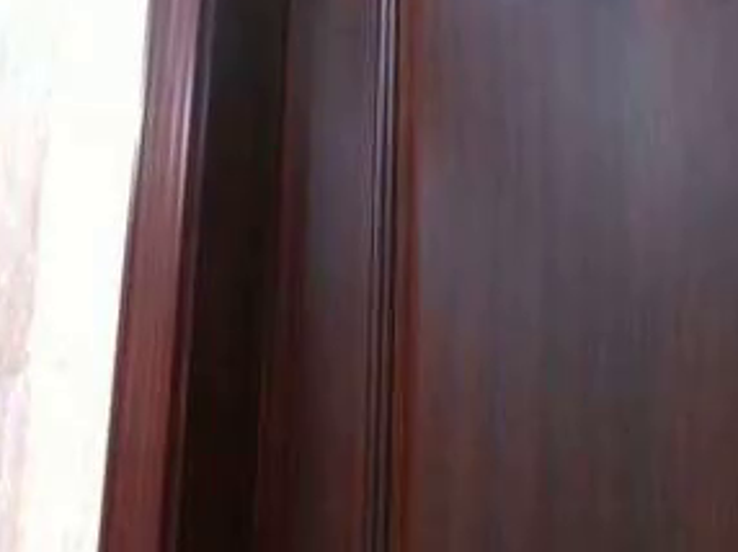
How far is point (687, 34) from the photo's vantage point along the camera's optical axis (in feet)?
2.129

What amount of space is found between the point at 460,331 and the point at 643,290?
137 millimetres

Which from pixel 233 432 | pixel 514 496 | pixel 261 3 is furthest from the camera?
pixel 261 3

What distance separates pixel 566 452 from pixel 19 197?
622 mm

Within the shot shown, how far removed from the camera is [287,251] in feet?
2.630

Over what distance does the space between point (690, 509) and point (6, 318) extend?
66.0 centimetres

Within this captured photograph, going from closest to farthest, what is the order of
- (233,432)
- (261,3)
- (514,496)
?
1. (514,496)
2. (233,432)
3. (261,3)

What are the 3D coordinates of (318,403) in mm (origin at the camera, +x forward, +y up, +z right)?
(731, -83, -45)

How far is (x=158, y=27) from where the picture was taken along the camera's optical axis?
802mm

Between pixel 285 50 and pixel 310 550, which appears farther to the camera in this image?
pixel 285 50

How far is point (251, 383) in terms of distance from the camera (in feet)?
2.454

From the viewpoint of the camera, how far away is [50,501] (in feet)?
2.374

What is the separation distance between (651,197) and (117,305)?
0.450 m

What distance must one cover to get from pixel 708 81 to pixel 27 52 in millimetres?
739

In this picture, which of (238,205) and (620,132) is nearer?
(620,132)

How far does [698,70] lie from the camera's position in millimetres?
637

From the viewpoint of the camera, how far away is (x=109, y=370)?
732 mm

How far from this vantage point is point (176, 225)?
71.3cm

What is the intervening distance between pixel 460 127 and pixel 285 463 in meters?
0.262

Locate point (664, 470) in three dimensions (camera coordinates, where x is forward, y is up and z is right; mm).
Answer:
(565, -95, 188)

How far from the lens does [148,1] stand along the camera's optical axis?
82.2 cm

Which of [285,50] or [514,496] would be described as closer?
[514,496]

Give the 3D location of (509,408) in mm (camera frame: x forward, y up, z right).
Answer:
(636, -74, 101)
